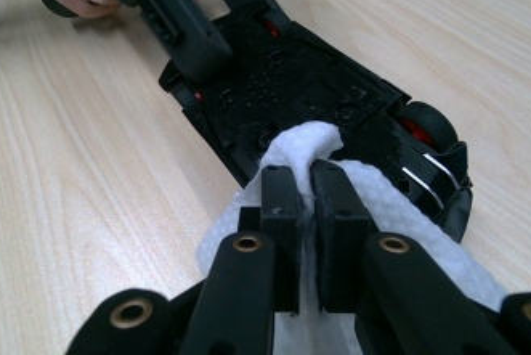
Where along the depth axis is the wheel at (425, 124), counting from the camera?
10.3 centimeters

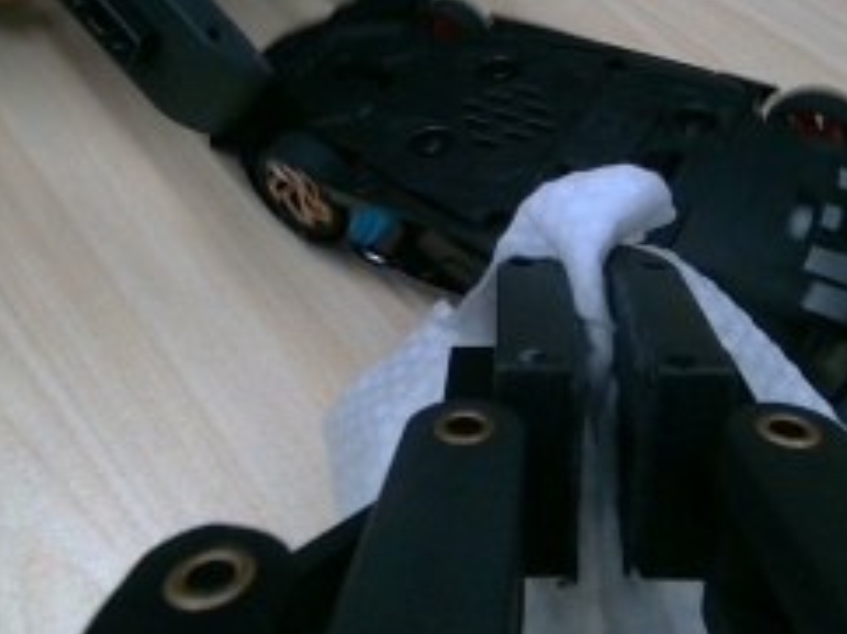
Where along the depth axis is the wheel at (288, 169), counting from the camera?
16.2 centimeters

